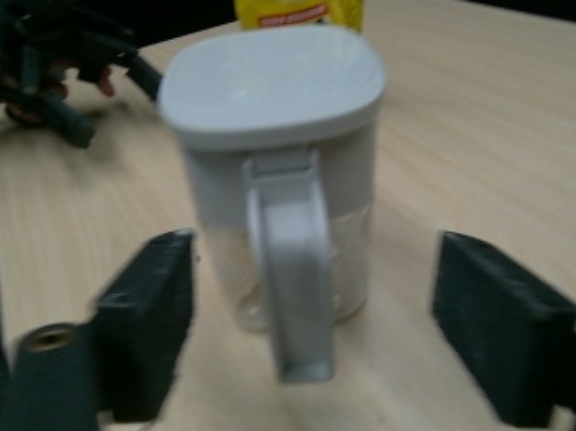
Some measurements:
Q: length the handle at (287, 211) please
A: 8.1 cm
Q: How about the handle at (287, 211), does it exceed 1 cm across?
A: Yes
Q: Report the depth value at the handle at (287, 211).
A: 13.2 cm
